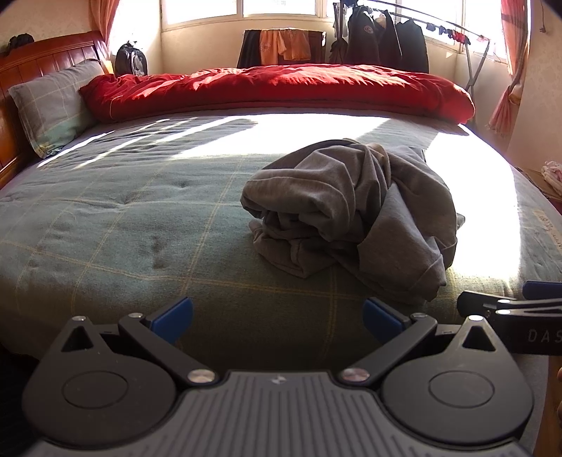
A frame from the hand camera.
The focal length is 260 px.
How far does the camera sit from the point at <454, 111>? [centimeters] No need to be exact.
Roughly 83 cm from the viewpoint.
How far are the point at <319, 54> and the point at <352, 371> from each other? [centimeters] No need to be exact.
Around 212 cm.
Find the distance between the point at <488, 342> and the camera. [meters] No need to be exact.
Looks like 0.06 m.
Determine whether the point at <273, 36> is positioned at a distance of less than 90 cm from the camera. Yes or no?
No
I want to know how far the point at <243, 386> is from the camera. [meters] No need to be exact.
About 0.06 m from the camera.
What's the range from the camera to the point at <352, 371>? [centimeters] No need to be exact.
Roughly 6 cm.
